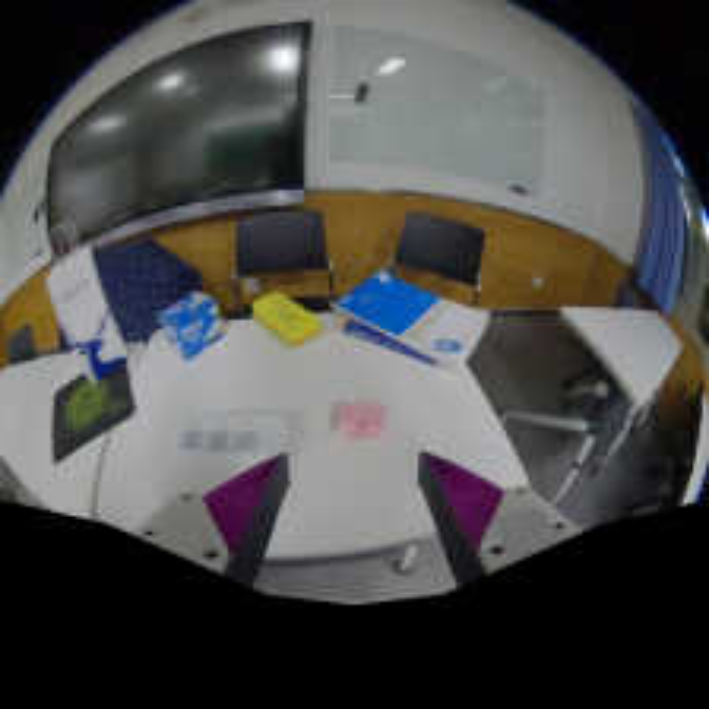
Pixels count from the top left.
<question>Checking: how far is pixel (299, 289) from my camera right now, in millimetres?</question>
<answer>About 1650 millimetres</answer>
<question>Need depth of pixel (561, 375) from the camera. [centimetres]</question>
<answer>About 169 centimetres</answer>
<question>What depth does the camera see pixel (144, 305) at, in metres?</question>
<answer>About 0.90 metres</answer>
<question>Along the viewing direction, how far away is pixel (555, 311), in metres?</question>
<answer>About 2.29 metres</answer>
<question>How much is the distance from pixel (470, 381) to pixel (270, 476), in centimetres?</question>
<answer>About 46 centimetres</answer>
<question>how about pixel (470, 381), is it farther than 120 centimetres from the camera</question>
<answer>No</answer>
